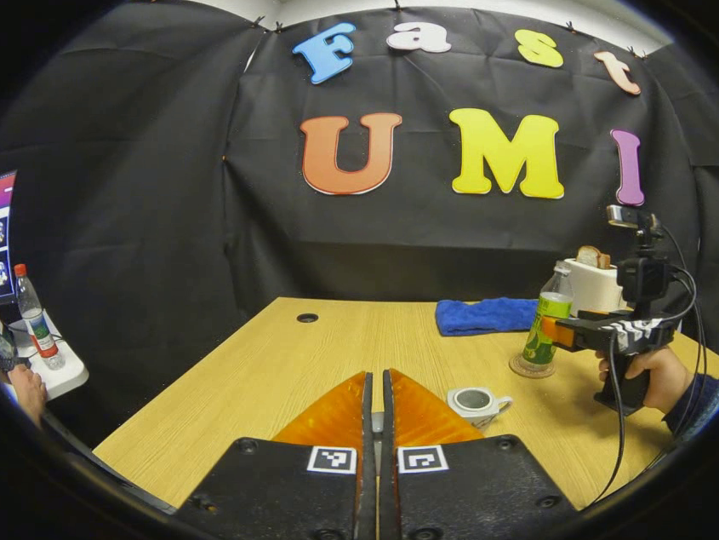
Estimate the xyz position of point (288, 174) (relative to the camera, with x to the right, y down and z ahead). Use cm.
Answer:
(-21.9, -32.4, 74.5)

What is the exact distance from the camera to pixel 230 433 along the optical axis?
0.237 metres

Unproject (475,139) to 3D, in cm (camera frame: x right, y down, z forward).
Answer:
(31.8, -41.1, 61.7)

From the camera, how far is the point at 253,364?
40.7 centimetres

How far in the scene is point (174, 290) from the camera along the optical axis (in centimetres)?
63.1

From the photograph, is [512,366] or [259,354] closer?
[512,366]

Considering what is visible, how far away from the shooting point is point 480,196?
0.645m

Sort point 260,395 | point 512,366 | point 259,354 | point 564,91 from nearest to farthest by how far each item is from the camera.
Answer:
1. point 260,395
2. point 512,366
3. point 259,354
4. point 564,91

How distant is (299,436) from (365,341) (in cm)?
43.7

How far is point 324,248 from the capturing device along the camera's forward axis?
0.750 meters

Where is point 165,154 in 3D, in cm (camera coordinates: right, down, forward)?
(-55.5, -35.7, 54.6)

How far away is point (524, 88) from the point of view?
534 mm

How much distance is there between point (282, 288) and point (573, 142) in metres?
1.060

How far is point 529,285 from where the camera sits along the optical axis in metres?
0.655

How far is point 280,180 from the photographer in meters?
0.749

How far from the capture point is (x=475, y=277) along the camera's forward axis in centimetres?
68.1

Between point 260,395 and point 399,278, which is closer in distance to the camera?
point 260,395

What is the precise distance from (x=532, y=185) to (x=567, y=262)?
0.260m

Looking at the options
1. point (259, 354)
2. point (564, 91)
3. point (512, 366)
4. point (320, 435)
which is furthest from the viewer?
point (564, 91)

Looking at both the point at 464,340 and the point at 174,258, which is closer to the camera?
the point at 464,340

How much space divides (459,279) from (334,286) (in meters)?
0.349

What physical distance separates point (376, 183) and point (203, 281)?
1.980 feet

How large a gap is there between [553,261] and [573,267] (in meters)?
0.089
